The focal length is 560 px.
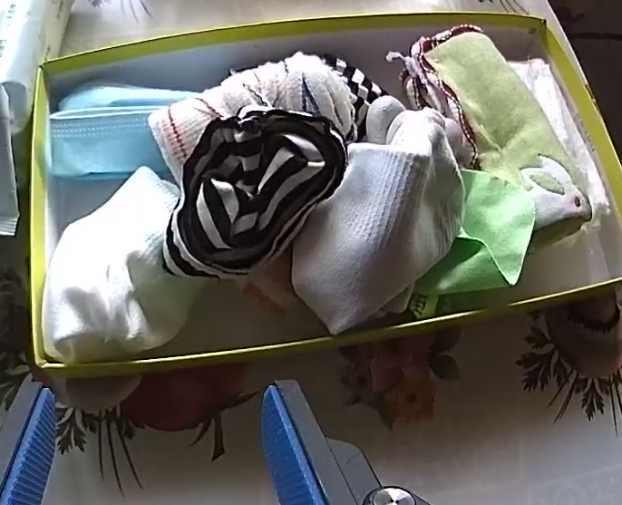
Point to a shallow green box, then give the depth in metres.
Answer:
(247, 351), 0.201 metres

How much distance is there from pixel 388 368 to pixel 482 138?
0.11 m

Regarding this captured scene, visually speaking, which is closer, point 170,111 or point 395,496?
point 395,496

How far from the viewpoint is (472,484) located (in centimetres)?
22.8

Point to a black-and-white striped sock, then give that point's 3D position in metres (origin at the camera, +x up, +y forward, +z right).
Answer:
(247, 189), at (0.022, 0.197, -0.022)

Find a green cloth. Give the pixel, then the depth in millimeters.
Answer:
[501,99], 245 millimeters

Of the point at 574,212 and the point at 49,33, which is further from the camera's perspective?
the point at 49,33

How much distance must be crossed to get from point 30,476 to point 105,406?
144 mm

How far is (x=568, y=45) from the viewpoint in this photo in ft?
1.04

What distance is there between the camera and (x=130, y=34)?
0.29m

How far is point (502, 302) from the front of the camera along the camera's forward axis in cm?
22.9

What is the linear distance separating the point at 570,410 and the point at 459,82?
6.43 inches

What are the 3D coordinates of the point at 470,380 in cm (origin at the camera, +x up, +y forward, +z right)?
(-5.7, 24.4, 7.5)

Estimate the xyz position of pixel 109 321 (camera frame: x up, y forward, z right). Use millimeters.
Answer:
(-24, 185, -70)

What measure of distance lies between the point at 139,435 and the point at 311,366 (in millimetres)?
79

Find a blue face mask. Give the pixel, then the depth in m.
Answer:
[102,144], 0.231 m

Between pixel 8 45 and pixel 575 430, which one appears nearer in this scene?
pixel 8 45

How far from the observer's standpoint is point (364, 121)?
0.24 m

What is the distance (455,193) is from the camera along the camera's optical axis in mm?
217

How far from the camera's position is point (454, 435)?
0.23m

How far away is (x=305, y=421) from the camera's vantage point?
0.11 meters

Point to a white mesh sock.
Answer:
[383, 235]
